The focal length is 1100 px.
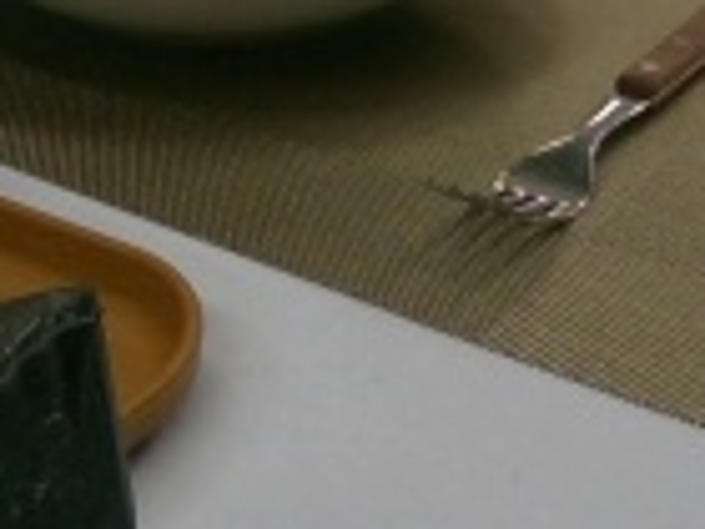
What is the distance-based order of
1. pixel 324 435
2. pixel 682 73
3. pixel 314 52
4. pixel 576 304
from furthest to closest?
1. pixel 314 52
2. pixel 682 73
3. pixel 576 304
4. pixel 324 435

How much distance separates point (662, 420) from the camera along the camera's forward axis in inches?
8.00

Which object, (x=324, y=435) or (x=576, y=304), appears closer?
(x=324, y=435)

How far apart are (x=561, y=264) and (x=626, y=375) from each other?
0.137 ft

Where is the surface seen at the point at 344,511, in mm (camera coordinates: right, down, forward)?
(-1, 42, 188)

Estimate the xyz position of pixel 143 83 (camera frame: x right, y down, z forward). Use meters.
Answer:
(-0.057, -0.051, 0.336)

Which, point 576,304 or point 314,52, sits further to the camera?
point 314,52

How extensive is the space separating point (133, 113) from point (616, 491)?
186 mm

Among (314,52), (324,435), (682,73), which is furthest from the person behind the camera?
(314,52)

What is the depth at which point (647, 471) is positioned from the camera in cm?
19.2

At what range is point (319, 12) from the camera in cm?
31.6

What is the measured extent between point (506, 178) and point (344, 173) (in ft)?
0.14

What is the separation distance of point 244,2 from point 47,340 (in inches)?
9.02

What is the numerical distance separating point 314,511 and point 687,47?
0.706ft

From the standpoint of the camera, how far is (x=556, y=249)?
10.05 inches

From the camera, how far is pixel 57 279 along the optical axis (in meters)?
0.24

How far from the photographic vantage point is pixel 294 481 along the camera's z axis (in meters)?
0.20

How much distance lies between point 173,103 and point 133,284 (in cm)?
10.8

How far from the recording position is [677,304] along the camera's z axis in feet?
0.77

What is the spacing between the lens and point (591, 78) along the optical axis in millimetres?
341

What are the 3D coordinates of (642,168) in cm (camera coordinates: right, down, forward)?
(7.8, -2.6, 28.9)

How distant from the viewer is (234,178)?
0.943 ft
